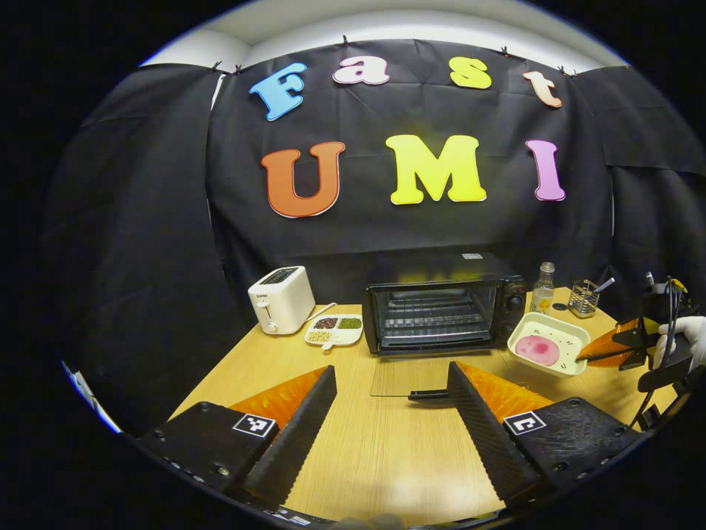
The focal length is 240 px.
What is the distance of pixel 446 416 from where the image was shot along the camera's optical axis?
283 mm

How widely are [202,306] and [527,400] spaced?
2.955ft

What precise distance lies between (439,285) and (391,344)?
0.18 metres

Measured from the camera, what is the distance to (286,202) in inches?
30.78

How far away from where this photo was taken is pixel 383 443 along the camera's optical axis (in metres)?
0.25

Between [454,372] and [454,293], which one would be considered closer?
[454,372]

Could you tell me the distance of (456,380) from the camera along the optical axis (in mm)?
115

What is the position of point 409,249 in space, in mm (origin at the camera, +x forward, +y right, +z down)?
(777, 189, -59)

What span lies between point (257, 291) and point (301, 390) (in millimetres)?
515

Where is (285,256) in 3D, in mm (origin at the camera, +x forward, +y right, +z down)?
(823, -244, -35)

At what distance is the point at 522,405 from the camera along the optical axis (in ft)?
0.22

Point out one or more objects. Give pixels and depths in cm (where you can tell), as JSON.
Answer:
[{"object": "clear bottle", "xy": [545, 288]}, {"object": "wooden worktop", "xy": [381, 442], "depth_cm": 25.7}, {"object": "white toaster", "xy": [282, 298], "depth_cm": 58.6}, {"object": "white dish", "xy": [548, 344]}, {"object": "electric oven", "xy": [440, 306], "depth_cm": 57.8}, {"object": "small wire holder", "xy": [585, 297]}]

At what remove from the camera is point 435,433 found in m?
0.25

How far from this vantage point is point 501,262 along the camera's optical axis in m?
0.47

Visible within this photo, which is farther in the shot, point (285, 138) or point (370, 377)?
point (285, 138)

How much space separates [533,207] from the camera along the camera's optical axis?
63.7 cm

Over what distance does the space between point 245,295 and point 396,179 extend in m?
0.76
